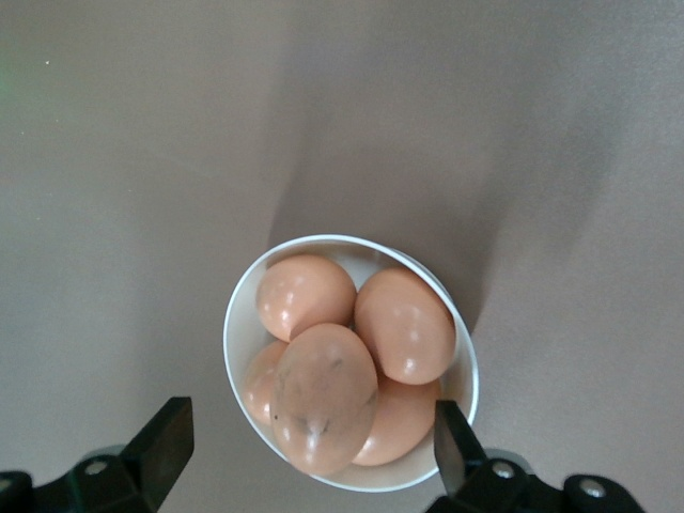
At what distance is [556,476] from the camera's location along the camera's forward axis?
0.195m

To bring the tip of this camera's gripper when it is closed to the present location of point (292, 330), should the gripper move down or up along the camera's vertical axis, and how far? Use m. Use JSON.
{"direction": "up", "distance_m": 0.030}

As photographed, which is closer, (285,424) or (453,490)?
(453,490)

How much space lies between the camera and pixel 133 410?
29.2 cm

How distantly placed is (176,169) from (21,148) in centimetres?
13.3

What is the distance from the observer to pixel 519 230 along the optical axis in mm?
180

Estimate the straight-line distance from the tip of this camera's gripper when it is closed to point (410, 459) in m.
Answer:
0.050

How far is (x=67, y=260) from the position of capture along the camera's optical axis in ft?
0.938

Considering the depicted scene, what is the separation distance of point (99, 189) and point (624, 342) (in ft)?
0.984

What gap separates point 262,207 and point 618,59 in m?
0.169

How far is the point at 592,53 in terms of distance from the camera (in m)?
0.158

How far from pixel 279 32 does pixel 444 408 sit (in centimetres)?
18.4

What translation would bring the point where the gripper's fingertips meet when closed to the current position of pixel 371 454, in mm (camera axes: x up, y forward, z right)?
(-24, 11, 22)

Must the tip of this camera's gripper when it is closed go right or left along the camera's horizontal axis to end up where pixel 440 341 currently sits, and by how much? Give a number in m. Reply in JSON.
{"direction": "right", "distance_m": 0.048}

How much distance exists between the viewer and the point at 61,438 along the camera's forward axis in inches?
12.91

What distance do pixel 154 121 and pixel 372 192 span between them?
138 mm

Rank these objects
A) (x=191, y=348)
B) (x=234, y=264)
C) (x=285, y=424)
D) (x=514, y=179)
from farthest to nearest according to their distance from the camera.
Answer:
(x=191, y=348)
(x=234, y=264)
(x=514, y=179)
(x=285, y=424)

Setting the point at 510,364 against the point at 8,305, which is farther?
the point at 8,305

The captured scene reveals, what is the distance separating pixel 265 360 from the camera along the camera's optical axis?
0.189 metres

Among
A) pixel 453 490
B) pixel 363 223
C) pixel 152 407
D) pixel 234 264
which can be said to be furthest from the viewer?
pixel 152 407

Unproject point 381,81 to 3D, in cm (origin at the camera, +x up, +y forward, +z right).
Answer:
(8.1, 18.8, 1.7)

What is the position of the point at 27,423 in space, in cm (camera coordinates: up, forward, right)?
(-13.8, 34.1, -26.4)

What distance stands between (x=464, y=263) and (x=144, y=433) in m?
0.142

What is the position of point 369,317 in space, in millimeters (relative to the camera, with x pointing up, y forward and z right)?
(-24, 164, 10)

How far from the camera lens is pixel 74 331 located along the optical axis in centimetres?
29.8

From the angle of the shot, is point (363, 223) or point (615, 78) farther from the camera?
point (363, 223)

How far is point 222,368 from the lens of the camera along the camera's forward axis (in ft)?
0.837
